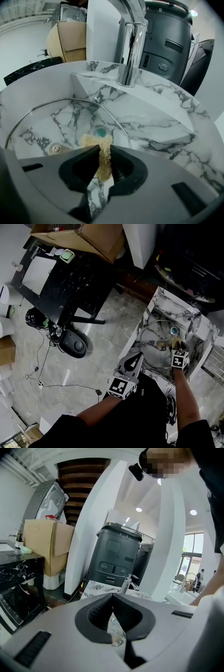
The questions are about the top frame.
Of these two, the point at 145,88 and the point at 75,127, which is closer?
the point at 145,88

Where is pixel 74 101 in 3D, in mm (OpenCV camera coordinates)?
(-170, -50, 271)

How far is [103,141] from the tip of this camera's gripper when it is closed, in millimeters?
8

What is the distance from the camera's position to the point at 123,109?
150 mm

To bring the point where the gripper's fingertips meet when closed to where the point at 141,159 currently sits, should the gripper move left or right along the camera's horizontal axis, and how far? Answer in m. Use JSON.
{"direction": "right", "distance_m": 0.054}

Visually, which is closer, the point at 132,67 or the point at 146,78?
the point at 132,67

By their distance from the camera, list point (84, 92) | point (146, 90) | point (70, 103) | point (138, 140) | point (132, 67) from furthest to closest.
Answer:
point (70, 103) > point (84, 92) > point (138, 140) > point (146, 90) > point (132, 67)

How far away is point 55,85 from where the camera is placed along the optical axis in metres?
0.17

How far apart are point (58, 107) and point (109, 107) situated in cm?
21.8

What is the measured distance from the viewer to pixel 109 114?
18.5 centimetres

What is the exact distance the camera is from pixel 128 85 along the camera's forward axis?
147mm

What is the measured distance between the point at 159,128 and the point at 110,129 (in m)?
0.14

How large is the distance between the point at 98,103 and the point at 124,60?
0.13 meters

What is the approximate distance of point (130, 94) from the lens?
0.12 meters

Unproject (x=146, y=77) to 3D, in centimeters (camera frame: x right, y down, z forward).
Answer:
(9.0, -8.7, 15.3)

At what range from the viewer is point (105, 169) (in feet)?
0.30

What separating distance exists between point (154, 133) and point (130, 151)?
84mm

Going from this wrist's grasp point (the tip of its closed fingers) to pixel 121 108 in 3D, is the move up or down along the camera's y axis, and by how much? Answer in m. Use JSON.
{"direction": "up", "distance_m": 0.063}

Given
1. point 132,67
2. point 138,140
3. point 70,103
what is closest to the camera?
point 132,67

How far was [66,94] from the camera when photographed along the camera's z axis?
223 millimetres

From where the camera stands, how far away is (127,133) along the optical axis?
185 millimetres

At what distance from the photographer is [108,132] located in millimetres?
199

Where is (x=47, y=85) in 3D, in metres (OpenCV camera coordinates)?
(-0.202, -0.089, 0.146)

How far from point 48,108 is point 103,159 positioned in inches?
10.19

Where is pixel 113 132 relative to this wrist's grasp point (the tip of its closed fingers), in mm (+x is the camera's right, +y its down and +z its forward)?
(26, 10, 95)

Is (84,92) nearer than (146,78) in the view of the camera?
No

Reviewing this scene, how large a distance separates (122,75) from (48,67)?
217 mm
